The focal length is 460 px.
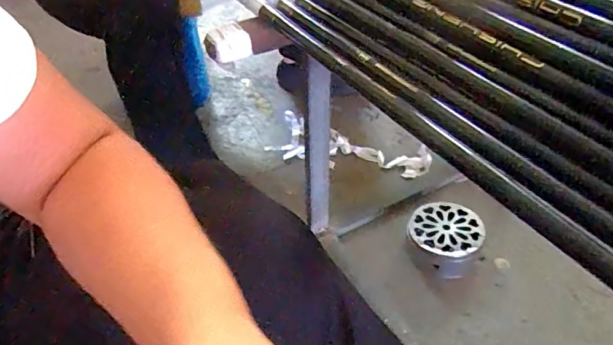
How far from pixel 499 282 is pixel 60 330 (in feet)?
2.352

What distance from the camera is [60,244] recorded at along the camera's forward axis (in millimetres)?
311

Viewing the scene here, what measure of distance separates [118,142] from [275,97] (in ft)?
3.091

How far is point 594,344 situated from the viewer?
75.5cm

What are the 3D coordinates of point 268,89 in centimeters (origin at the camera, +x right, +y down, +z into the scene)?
(-10.5, -22.5, 126.3)

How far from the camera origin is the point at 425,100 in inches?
14.25

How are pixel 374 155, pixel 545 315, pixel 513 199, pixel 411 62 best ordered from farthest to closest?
1. pixel 374 155
2. pixel 545 315
3. pixel 411 62
4. pixel 513 199

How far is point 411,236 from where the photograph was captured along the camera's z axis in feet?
2.839

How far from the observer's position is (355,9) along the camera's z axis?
458 mm

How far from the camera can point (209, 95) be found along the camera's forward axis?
122.2 cm

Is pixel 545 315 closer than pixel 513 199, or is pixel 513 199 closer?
pixel 513 199

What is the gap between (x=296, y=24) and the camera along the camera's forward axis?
459mm

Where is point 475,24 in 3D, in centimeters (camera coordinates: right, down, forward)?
(14.2, -12.5, 39.0)

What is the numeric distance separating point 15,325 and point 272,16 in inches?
14.66

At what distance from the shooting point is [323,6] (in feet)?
1.573

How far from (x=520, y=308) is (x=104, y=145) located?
2.448ft

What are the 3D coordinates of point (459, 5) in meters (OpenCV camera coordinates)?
(0.135, -0.147, 0.408)

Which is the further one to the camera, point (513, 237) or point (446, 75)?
point (513, 237)

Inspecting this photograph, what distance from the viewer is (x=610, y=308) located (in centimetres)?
78.7

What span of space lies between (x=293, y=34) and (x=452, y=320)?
1.863ft

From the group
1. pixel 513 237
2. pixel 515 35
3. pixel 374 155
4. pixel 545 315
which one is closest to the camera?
pixel 515 35

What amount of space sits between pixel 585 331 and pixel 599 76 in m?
0.613

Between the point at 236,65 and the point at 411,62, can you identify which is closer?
the point at 411,62
